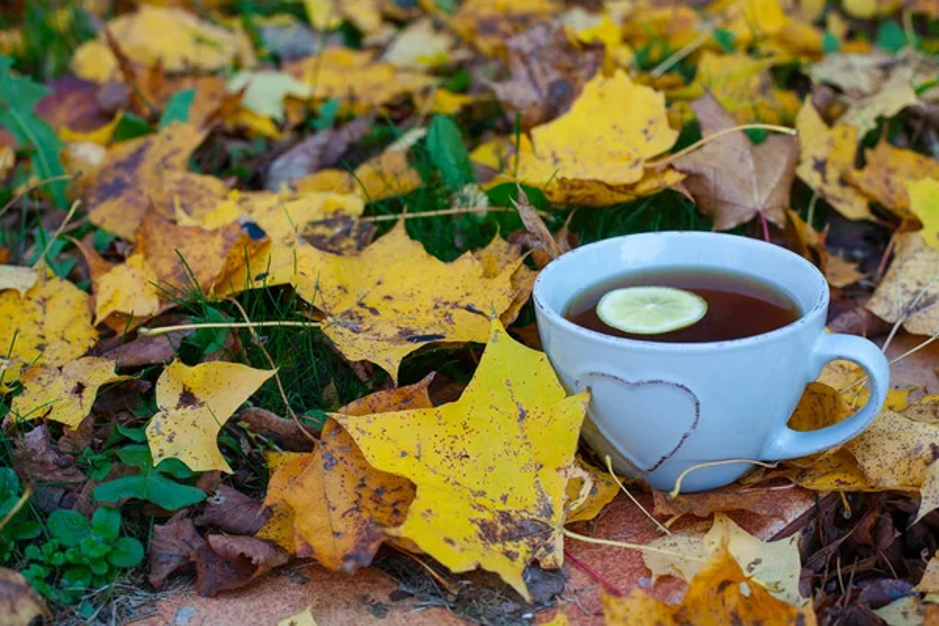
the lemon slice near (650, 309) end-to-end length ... 4.0 centimetres.
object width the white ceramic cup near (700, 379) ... 12.0 centimetres.
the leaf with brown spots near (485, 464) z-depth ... 54.0 centimetres.
